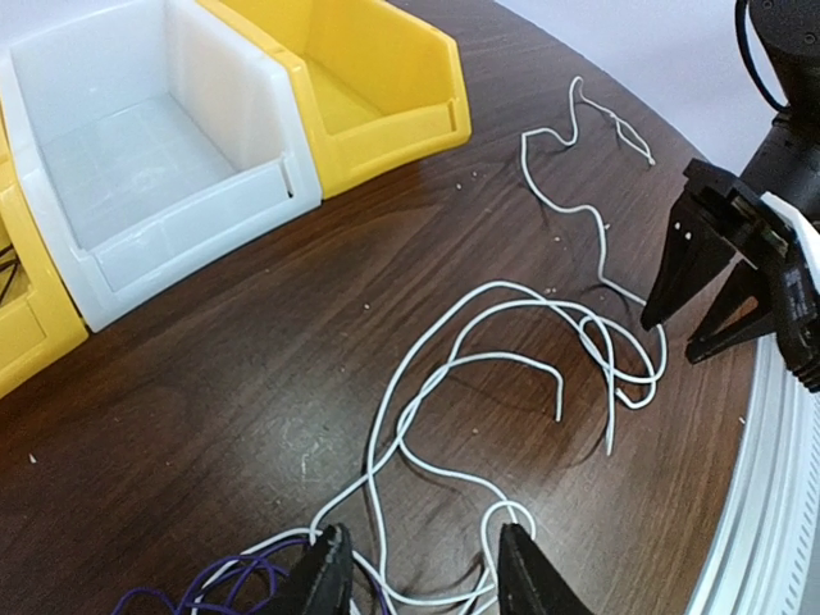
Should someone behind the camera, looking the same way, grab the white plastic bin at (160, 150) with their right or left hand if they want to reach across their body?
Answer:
right
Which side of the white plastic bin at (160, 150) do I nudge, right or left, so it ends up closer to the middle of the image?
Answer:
left
